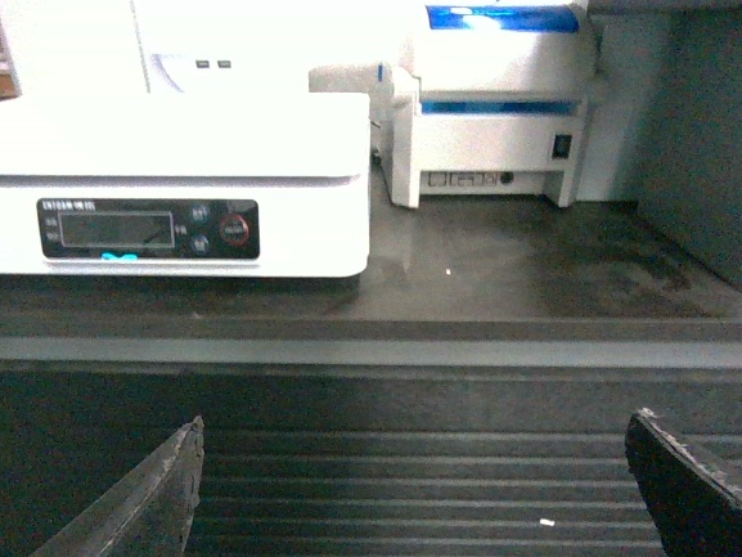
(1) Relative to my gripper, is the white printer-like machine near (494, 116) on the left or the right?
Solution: right
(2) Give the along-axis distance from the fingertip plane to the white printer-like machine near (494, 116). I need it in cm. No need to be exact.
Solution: 39
